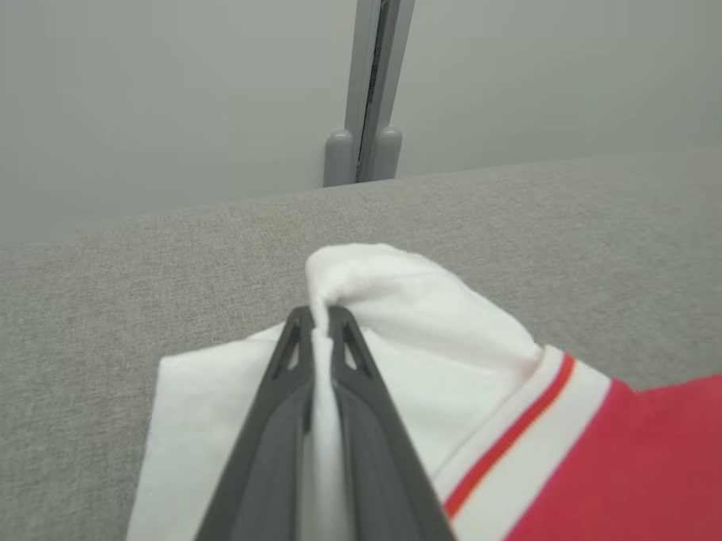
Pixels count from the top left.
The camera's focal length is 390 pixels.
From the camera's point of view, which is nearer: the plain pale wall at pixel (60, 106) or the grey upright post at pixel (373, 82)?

plain pale wall

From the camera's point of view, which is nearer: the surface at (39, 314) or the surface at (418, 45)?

surface at (39, 314)

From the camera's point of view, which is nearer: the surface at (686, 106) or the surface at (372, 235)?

surface at (372, 235)

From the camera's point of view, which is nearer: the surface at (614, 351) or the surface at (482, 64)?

surface at (614, 351)

